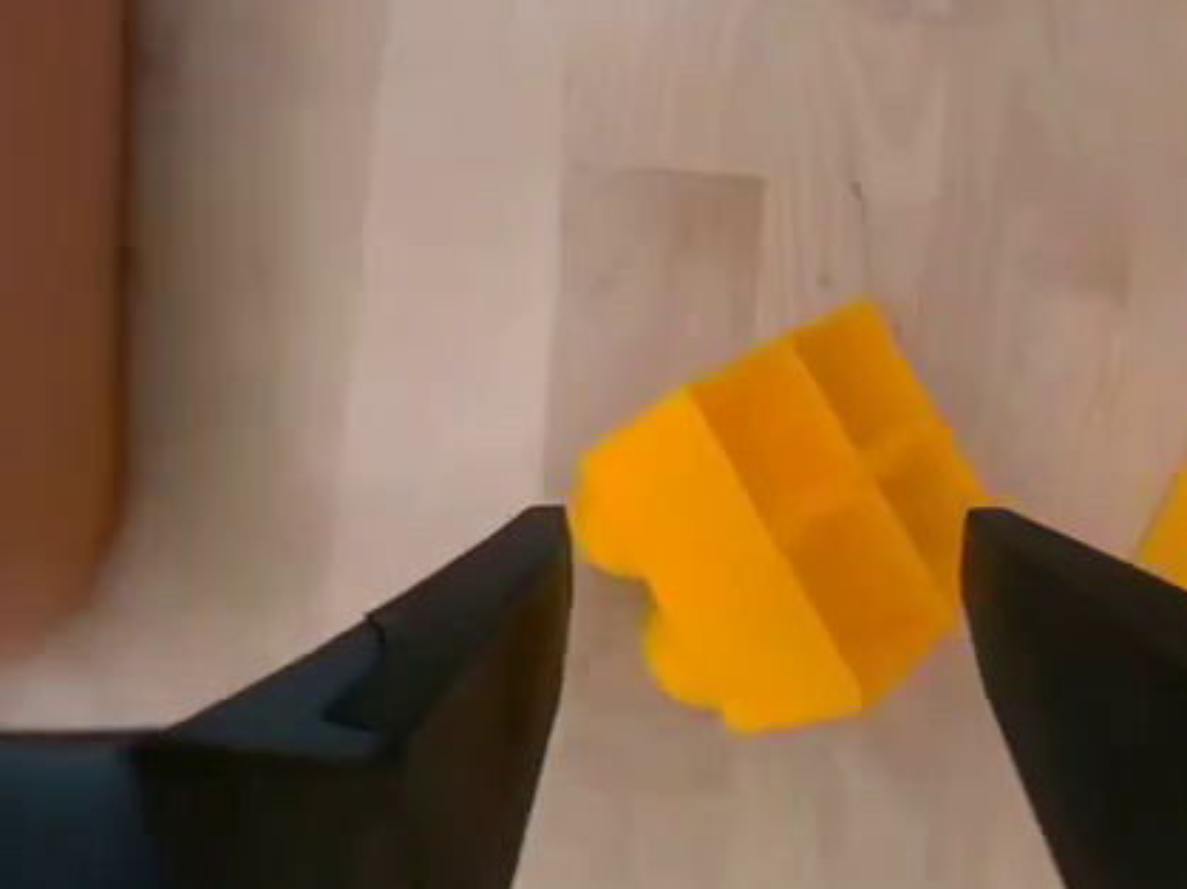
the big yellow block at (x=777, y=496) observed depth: 15.7 cm
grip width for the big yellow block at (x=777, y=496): 7.2 cm
